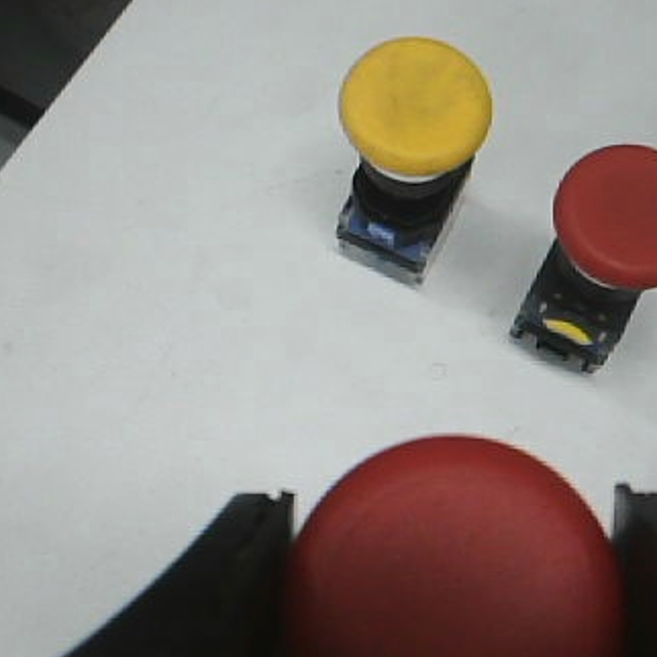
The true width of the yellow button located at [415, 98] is 3.7 centimetres.
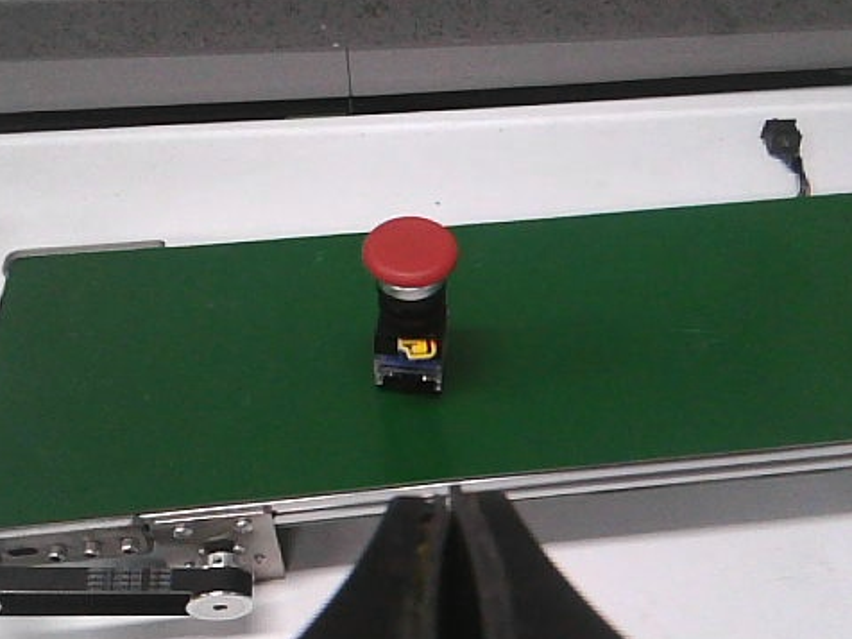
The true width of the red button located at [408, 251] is 3.6 centimetres.
